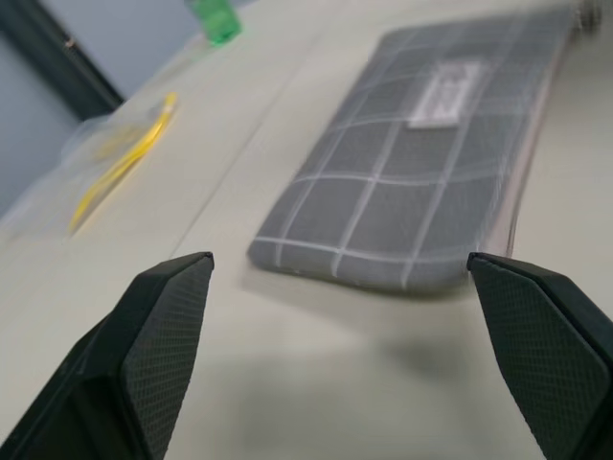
- Depth estimate for pixel (180, 277), please. In inches, please.
- Around 3.1 in.
- Find the depth of pixel (157, 352). In inches, please.
- Its depth is about 2.6 in.
- Is pixel (330, 261) less than 3.1 in from the camera? True or false?
- False.
- in the picture how much farther away pixel (415, 209) is than pixel (155, 310)
In inches, please.
- It's 4.0 in deeper.
- What's the range from the camera to pixel (181, 250), in inches?
- About 10.0 in from the camera.
- Can you tell how far pixel (117, 167) is from the camera, in inches?
- The depth is 16.7 in.
